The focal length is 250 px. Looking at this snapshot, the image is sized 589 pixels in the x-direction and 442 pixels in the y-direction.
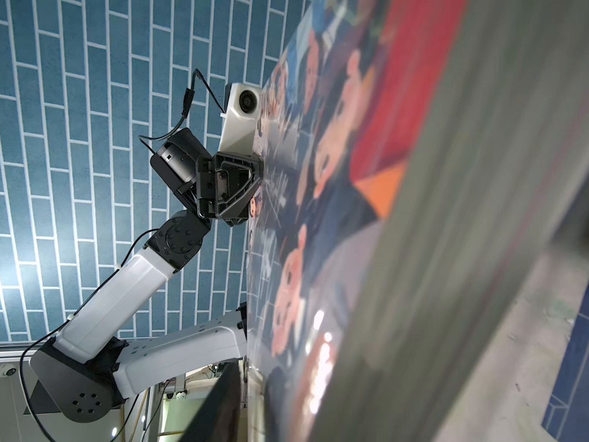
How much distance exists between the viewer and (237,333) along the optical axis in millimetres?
371

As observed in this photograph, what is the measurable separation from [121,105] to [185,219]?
0.415 m

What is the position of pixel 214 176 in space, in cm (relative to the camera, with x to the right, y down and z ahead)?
(-8.3, -4.2, 25.6)

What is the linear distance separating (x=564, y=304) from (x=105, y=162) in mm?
751

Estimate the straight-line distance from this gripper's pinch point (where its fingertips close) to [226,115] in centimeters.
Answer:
23.5

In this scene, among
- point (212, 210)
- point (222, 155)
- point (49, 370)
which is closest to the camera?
point (222, 155)

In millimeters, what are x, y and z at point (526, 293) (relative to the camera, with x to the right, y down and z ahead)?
(158, 46, 173)

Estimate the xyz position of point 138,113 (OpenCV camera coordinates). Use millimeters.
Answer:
(-356, -227, 565)

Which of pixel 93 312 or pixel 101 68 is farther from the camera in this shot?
pixel 101 68

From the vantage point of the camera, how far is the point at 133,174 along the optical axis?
23.22 inches

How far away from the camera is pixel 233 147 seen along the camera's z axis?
10.44 inches

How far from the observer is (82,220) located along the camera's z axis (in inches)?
22.90

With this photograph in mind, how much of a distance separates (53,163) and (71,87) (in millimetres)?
160

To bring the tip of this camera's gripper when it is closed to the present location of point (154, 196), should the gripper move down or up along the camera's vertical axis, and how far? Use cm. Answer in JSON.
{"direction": "up", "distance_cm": 10.9}

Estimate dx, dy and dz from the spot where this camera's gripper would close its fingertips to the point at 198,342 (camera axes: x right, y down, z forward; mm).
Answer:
(-139, 115, 267)

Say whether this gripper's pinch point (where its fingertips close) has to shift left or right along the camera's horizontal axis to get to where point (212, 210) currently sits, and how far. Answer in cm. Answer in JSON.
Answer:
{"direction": "left", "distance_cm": 8.1}

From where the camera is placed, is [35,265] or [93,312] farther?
[35,265]

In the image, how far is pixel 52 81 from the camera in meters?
0.512

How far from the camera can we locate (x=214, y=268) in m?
0.696

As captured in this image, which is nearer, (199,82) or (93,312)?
(93,312)

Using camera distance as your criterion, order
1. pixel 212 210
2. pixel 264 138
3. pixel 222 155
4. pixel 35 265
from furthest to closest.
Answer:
pixel 35 265
pixel 212 210
pixel 222 155
pixel 264 138

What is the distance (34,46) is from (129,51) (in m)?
0.169

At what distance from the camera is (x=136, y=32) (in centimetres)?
53.3

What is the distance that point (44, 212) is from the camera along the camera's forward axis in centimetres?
55.8

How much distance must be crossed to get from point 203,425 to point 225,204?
0.631 ft

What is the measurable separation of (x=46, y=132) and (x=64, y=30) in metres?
0.195

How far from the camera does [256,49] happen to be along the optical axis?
0.601 metres
